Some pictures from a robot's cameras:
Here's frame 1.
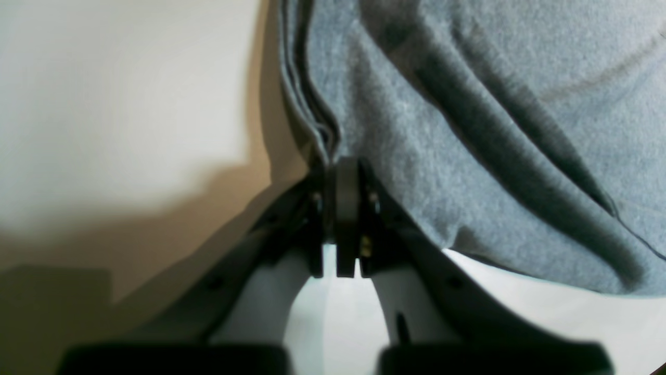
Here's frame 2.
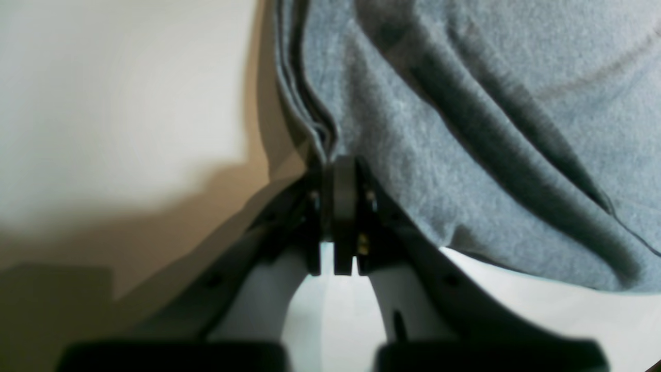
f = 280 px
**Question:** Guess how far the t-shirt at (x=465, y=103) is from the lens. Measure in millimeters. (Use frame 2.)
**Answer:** Maybe 150 mm.

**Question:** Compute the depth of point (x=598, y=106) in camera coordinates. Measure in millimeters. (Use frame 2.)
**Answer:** About 207 mm.

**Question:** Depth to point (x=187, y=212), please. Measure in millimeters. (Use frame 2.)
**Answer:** It's 117 mm away.

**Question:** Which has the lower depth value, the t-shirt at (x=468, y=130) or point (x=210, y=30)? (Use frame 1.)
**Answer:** Should be point (x=210, y=30).

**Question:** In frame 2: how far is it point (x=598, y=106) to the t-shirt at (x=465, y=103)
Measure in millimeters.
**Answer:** 140 mm or so.

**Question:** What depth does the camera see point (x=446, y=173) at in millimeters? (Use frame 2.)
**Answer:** The depth is 148 mm.

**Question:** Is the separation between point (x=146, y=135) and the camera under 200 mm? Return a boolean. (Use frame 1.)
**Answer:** True

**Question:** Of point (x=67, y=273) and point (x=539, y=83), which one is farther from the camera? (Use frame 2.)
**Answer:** Point (x=539, y=83) is farther.

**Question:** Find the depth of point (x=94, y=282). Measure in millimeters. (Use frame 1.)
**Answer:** I'd say 104 mm.

